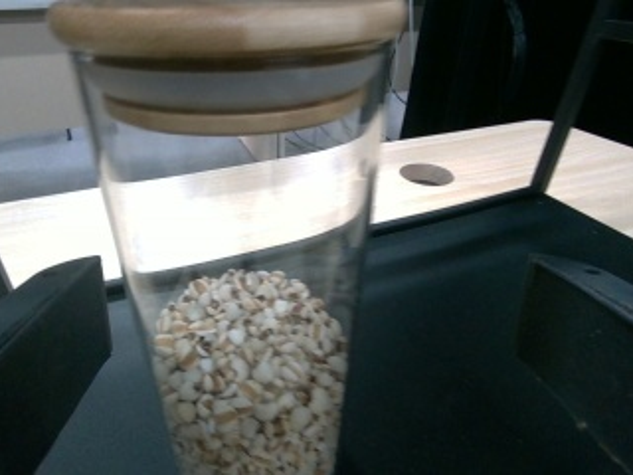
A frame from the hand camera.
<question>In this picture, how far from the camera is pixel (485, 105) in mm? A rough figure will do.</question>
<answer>1162 millimeters, roughly.</answer>
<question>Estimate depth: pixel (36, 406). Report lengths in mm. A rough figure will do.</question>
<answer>62 millimeters from the camera.</answer>
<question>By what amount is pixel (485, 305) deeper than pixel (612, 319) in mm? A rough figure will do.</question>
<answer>It's 208 millimeters farther away.</answer>
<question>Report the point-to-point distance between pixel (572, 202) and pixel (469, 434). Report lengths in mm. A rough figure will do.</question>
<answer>Looks like 304 millimeters.</answer>
